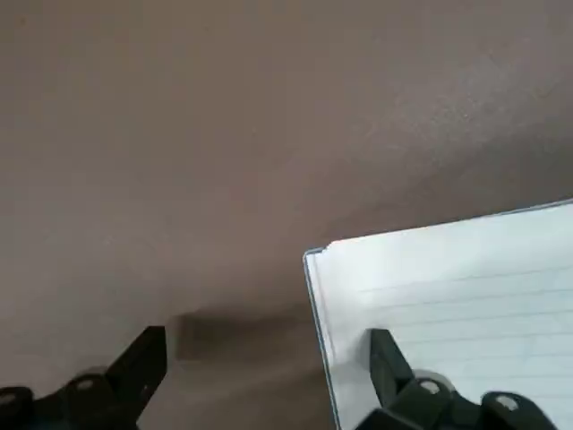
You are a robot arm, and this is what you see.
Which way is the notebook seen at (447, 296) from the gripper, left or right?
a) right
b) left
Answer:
a
